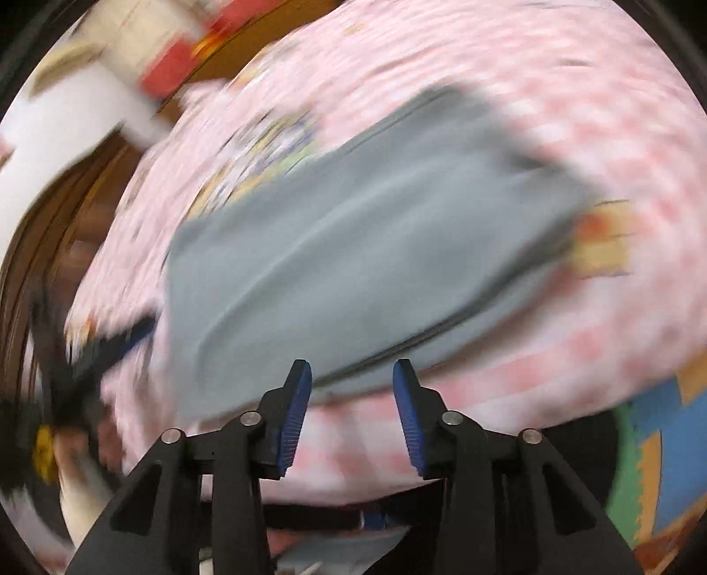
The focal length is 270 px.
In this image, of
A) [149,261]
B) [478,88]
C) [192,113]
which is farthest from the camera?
[192,113]

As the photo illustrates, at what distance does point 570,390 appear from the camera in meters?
0.089

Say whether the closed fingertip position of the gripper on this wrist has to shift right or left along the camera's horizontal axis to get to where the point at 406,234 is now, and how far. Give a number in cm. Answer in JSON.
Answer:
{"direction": "right", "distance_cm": 2.6}

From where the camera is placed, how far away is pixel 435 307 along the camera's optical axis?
0.121 metres

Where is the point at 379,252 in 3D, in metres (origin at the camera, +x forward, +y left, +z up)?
(0.139, -0.013, 0.023)

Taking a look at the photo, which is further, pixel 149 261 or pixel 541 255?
pixel 149 261

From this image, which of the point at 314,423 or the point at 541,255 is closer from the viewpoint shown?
the point at 541,255

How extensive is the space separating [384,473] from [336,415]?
0.138 ft

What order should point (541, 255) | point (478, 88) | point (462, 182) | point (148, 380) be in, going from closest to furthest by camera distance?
point (541, 255) < point (462, 182) < point (478, 88) < point (148, 380)

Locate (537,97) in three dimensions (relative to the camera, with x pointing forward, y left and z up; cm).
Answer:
(12.2, -13.2, 14.4)

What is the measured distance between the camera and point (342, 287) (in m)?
0.141

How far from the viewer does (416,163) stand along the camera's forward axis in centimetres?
14.6

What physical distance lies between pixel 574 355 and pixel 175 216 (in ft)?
1.897

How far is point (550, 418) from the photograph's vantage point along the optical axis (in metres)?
0.091

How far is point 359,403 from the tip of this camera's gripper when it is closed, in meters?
0.020

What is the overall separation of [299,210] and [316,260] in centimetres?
4.3

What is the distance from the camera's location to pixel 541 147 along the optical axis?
114 mm

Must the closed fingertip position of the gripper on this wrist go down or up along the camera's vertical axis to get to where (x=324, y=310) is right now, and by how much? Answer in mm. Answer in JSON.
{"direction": "up", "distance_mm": 30}

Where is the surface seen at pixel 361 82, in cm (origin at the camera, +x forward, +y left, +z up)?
(24.7, -0.9, 25.2)

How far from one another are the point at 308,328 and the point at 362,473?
85 mm

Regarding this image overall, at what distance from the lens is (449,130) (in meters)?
0.137

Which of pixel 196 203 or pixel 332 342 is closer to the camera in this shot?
pixel 332 342

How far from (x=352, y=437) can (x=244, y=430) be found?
8.1cm

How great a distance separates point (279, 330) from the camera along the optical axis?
0.148 meters

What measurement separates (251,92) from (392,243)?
563mm

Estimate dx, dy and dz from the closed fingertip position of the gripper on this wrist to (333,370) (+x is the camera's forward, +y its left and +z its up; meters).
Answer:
(0.004, 0.012, 0.000)

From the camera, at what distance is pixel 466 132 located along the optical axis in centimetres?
13.2
